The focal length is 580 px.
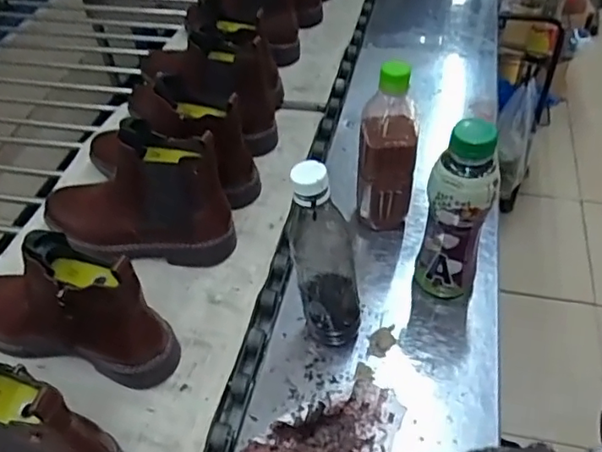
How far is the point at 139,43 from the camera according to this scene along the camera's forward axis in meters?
1.11

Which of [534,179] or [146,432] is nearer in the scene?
[146,432]

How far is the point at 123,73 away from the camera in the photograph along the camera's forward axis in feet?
3.35

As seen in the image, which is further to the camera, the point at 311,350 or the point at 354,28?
the point at 354,28

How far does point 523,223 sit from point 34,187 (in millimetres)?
1362

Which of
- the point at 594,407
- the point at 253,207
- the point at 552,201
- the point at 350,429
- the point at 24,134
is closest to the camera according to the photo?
the point at 350,429

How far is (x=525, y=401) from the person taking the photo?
1.45m

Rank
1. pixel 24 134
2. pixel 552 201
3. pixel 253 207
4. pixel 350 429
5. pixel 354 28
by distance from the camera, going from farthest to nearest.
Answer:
pixel 552 201, pixel 354 28, pixel 24 134, pixel 253 207, pixel 350 429

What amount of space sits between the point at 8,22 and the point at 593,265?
1579 millimetres

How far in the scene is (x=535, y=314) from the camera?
149.0cm

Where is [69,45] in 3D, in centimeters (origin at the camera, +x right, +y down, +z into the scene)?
(-44.1, -34.4, 110.4)

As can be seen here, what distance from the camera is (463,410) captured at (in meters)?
0.54

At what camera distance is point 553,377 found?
1454 mm

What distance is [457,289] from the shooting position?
61.3 centimetres

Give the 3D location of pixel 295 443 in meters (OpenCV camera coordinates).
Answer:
(-0.005, 0.193, 0.512)

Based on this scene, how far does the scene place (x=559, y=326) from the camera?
1477mm

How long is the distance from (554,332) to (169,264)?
1.14 m

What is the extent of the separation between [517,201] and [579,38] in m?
0.54

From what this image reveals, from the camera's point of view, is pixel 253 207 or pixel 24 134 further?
pixel 24 134

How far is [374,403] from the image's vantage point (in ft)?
1.76

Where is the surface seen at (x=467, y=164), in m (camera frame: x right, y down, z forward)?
(0.147, -0.054, 0.508)

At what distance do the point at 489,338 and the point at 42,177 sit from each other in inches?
25.47

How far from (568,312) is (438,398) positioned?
1081 mm
